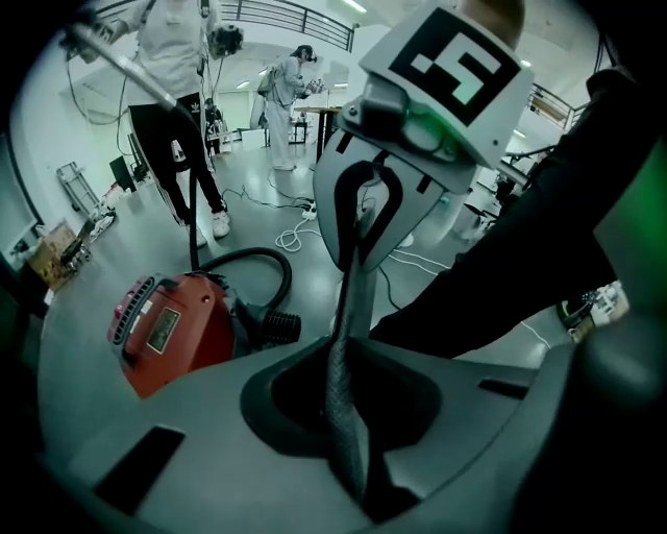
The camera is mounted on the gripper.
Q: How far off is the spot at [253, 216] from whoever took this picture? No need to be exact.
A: 1.12 metres
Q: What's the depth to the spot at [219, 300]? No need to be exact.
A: 0.20 metres
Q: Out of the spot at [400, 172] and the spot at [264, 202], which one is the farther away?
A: The spot at [264, 202]
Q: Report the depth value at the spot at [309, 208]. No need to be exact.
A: 1.23 metres
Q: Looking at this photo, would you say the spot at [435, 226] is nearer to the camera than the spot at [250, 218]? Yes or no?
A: No
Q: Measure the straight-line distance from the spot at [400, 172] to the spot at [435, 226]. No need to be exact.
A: 1.52 metres
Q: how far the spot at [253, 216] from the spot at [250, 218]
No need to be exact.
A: 0.03 metres
